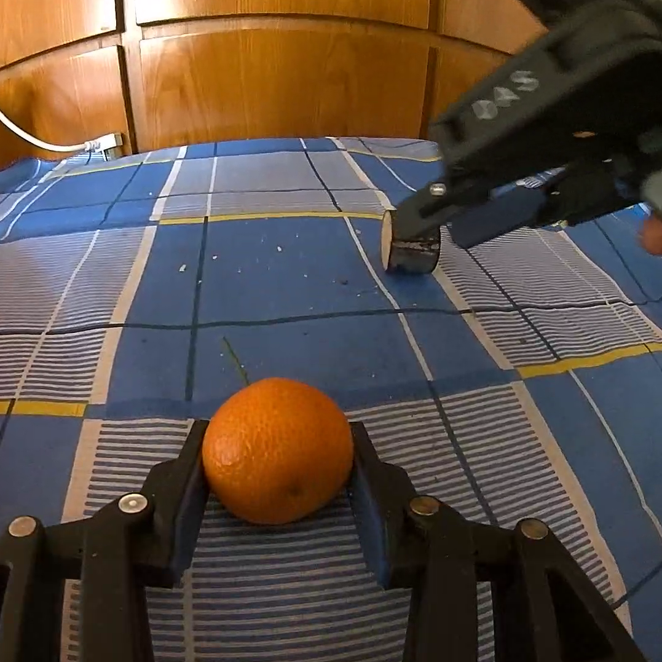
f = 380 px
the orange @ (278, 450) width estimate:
0.039 meters
